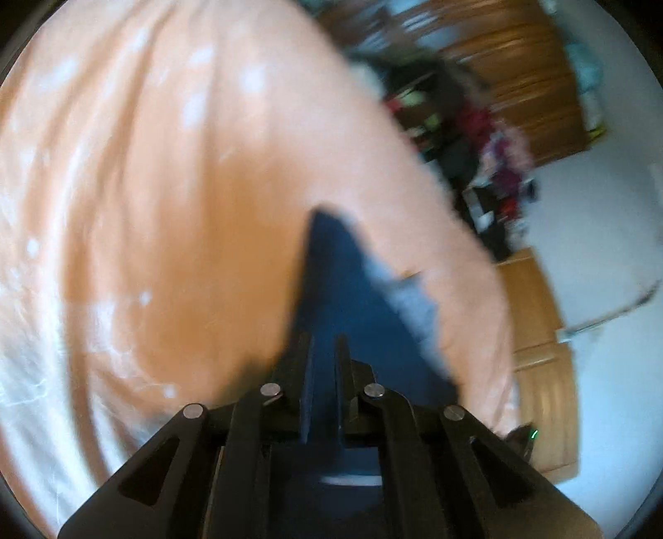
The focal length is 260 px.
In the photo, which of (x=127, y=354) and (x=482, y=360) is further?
(x=482, y=360)

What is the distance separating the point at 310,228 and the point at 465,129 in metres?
1.522

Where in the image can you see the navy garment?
[344, 290]

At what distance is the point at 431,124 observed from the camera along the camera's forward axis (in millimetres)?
1320

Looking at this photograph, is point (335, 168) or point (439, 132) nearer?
point (335, 168)

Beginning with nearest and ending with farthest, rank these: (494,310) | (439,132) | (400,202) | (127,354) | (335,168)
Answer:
1. (127,354)
2. (335,168)
3. (400,202)
4. (494,310)
5. (439,132)

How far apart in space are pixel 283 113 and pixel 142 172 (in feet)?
0.699

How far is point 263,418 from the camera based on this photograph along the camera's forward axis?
6.5 centimetres

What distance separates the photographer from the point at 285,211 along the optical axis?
21.8cm

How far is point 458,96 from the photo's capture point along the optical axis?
1.075 m

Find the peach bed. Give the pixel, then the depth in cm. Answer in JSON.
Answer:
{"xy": [166, 199], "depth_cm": 12.8}

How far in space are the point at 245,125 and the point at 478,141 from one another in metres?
1.636

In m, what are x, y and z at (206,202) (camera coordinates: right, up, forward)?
(-0.083, 0.051, 0.153)

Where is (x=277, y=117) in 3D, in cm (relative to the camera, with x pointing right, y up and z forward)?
(-6.2, 18.9, 25.6)

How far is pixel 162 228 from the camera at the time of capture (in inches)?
4.85

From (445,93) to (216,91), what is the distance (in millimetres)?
1479

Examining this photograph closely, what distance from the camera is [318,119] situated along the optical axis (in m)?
0.348

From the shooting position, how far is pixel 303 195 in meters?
0.249

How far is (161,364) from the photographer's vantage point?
0.339 ft
